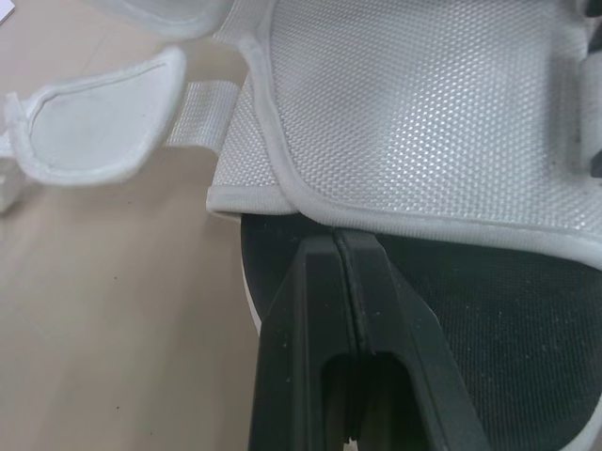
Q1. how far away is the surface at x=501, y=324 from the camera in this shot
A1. 83 mm

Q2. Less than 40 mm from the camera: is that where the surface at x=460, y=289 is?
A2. no

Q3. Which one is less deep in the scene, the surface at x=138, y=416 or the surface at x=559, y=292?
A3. the surface at x=559, y=292

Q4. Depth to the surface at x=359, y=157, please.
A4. 93 mm

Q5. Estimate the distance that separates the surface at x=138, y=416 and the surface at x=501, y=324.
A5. 106 mm

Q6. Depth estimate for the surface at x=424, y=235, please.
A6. 86 mm

